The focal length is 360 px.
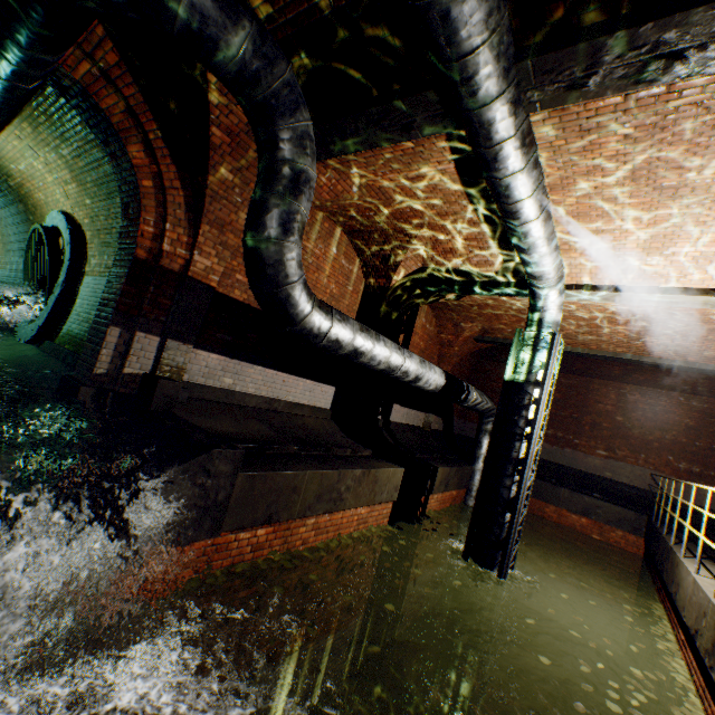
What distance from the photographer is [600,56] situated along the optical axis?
279cm

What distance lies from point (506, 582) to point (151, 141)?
358 inches

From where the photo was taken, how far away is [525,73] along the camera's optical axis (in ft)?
10.1

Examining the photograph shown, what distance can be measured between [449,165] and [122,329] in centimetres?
516

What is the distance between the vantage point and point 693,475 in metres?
12.5

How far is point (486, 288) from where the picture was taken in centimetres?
805

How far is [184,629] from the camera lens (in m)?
4.00

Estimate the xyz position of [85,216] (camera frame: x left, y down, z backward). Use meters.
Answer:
(6.25, -3.25, -8.22)

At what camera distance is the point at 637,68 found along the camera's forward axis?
9.21ft

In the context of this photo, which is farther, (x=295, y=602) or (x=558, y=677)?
(x=558, y=677)

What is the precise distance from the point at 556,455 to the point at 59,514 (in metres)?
16.4

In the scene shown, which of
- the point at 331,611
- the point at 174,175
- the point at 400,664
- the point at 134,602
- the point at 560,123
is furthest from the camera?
the point at 400,664

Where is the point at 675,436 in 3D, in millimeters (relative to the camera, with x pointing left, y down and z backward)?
(-11579, 2869, -13023)

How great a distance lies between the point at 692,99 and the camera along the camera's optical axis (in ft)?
10.4

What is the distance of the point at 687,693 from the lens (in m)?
4.42

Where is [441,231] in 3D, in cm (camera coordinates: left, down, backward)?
(-166, -248, -704)

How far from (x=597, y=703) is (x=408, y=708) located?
541 cm

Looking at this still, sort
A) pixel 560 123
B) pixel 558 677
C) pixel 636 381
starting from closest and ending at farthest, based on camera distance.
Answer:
pixel 560 123 → pixel 558 677 → pixel 636 381

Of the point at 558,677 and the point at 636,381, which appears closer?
the point at 558,677

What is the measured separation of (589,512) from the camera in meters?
12.0

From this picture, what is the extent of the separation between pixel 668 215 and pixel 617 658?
12.8m

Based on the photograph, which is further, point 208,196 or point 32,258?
point 32,258

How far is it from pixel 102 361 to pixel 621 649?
15739 millimetres
